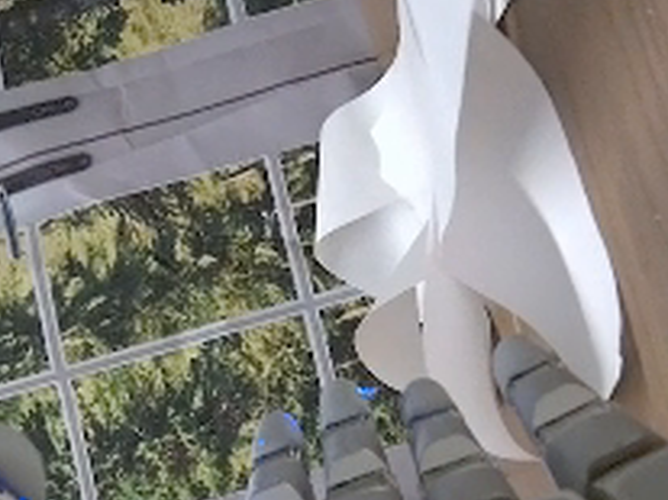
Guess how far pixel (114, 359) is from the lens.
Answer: 54.3 cm
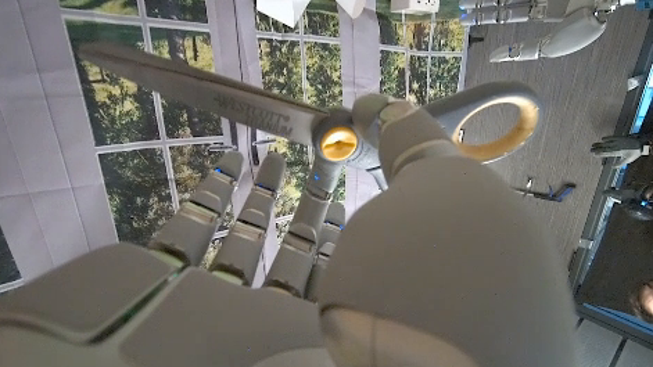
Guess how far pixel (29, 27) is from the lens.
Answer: 49.3 cm
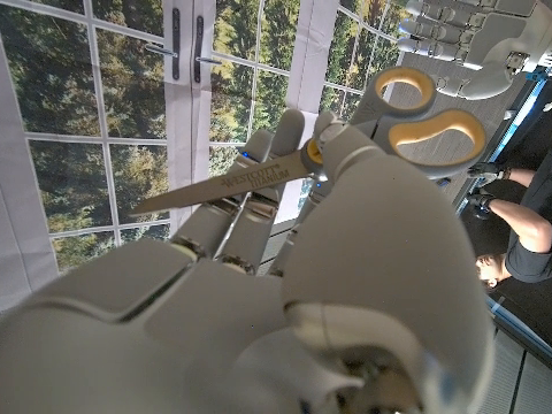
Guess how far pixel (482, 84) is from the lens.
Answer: 33.7 cm
